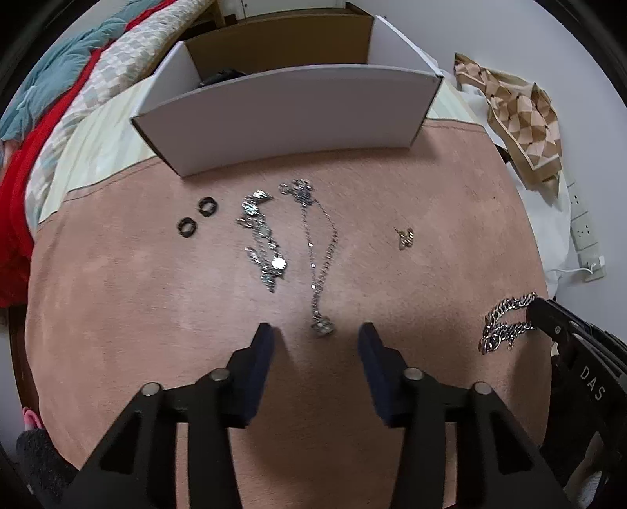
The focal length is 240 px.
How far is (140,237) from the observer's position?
0.14 meters

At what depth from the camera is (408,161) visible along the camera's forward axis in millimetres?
156

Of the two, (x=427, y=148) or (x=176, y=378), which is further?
(x=427, y=148)

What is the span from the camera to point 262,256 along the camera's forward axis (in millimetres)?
139

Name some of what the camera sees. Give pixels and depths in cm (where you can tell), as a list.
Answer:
- pink mat (431, 188): 15.0 cm
- silver charm bracelet (263, 239)
- thin silver necklace (323, 326)
- open white box (290, 110): 11.6 cm
- small gold earring (405, 237): 14.1 cm

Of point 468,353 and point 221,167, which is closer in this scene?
point 468,353

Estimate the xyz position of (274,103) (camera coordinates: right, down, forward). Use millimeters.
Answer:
(-23, -89, 108)

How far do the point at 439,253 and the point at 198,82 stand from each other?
0.25 meters

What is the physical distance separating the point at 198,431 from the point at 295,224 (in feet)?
0.39

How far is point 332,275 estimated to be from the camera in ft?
0.45

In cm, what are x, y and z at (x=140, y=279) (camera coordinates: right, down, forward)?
(-12.3, 1.0, 13.6)

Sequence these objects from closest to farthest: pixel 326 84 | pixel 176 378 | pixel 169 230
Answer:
pixel 326 84
pixel 176 378
pixel 169 230

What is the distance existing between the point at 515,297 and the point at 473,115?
0.620 feet

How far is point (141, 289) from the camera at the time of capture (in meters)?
0.14

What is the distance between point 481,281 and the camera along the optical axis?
0.13 m

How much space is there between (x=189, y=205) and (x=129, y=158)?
0.11m

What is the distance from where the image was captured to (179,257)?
0.459ft

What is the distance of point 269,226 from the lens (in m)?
0.14
